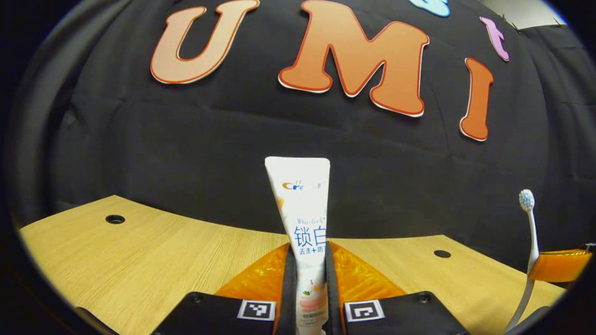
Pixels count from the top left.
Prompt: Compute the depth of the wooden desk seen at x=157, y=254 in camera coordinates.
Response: 11 inches.

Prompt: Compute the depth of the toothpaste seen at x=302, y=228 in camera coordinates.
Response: 4 inches.

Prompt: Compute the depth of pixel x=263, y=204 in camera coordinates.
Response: 19 inches.

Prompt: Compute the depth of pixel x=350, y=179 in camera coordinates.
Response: 19 inches.

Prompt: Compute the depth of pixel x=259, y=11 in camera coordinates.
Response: 15 inches.

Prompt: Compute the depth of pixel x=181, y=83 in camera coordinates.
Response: 17 inches.

